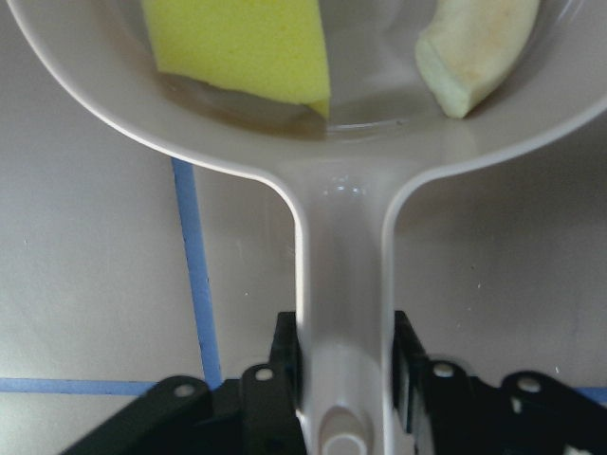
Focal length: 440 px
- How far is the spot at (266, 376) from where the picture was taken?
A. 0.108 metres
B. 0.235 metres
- A. 0.108 metres
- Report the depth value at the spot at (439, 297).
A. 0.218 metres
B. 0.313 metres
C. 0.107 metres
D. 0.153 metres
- A. 0.218 metres
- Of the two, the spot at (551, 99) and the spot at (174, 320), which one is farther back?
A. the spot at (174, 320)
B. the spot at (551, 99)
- A. the spot at (174, 320)
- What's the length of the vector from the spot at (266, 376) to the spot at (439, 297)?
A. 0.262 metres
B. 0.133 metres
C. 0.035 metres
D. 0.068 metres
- B. 0.133 metres
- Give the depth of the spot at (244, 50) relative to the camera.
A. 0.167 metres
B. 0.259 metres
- A. 0.167 metres
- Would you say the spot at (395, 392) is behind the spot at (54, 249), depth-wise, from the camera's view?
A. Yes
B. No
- B. No
